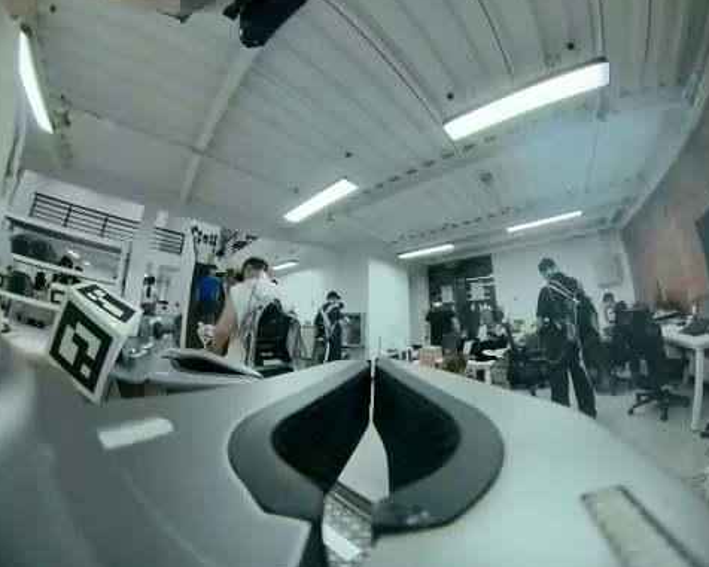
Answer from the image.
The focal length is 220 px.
From where the picture was taken, pixel 435,188 is about 2.63 m away.
From the lens, pixel 481,113 is about 1.03 m away.
From where the picture was taken, pixel 192,154 is about 1.71 m away.
From the lens, pixel 434,216 is about 3.48 m away.
From the camera's viewpoint, the farther of pixel 474,158 and pixel 437,231 is pixel 437,231.
